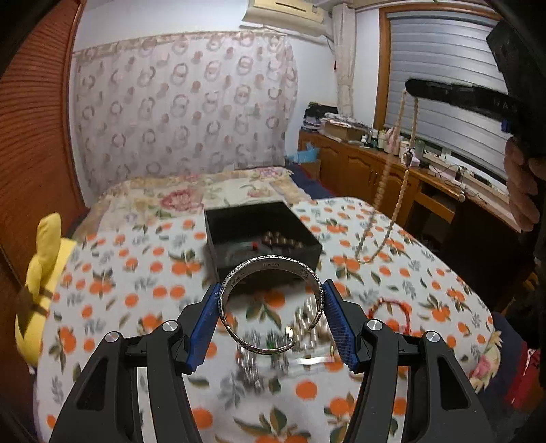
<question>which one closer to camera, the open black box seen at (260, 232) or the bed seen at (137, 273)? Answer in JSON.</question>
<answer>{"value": "bed"}</answer>
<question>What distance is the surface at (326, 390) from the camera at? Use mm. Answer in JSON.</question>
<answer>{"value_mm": 153}</answer>
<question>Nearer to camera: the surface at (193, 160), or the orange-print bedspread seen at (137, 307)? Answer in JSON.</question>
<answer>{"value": "orange-print bedspread seen at (137, 307)"}</answer>
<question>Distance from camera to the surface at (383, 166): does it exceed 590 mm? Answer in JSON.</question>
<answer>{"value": true}</answer>
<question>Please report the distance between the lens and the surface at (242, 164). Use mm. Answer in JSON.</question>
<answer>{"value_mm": 2170}</answer>
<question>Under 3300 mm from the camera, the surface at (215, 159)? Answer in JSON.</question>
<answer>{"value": true}</answer>
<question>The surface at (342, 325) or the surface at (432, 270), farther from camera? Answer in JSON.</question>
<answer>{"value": "surface at (432, 270)"}</answer>
